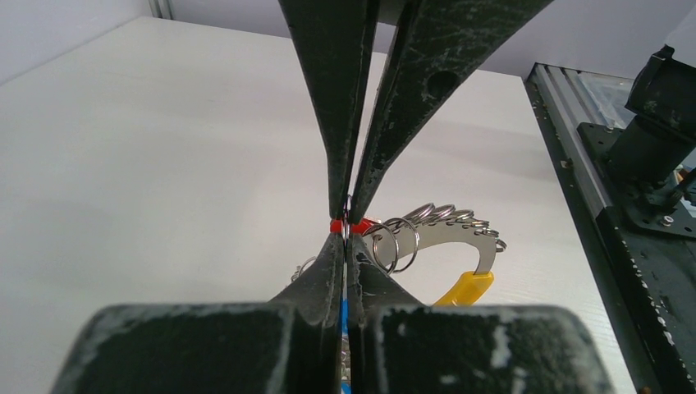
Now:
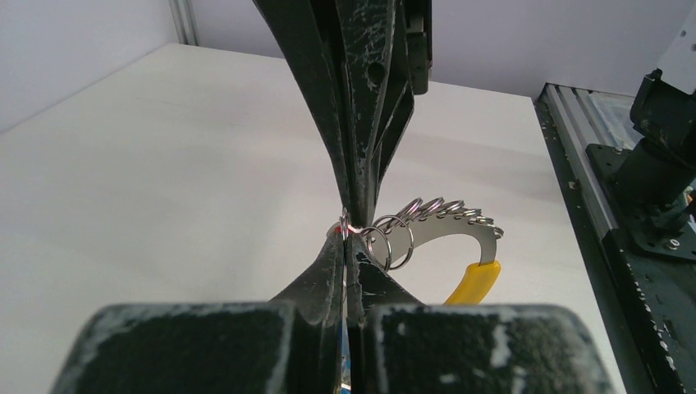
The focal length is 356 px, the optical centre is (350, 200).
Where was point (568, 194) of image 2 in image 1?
[560, 173]
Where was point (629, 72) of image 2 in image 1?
[618, 52]
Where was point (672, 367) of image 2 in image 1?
[670, 342]
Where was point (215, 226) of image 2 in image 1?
[197, 207]
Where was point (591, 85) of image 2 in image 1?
[579, 66]
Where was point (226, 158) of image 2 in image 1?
[206, 136]
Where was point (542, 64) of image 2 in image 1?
[532, 43]
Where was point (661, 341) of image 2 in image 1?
[659, 316]
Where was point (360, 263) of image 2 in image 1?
on the gripper
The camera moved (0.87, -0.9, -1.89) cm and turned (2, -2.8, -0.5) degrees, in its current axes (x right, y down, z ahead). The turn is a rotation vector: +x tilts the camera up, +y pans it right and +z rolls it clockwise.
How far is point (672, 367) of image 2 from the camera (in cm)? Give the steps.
In image 1: (670, 342)
Lens distortion: small
Corrected for the turn = (670, 342) rotated by (-2, 2.8, 0.5) degrees = (707, 367)
Parallax in x = 707 - 672 = 35 px
Pixels from centre = 707 - 350 = 357 px
Depth = (focal length * move right - pixels from centre * move ahead) / parallax = (356 * 0.87 - 357 * (-1.89)) / 35 = (309.72 - (-674.73)) / 35 = 984.45 / 35 = 28.1 cm
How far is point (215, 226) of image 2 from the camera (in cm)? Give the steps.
In image 1: (197, 207)
Lens distortion: small
Corrected for the turn = (197, 207) rotated by (-2, 2.8, 0.5) degrees = (217, 218)
Parallax in y = 218 - 226 = -8 px, too small to triangulate
Depth by eye ~ 35.7 cm
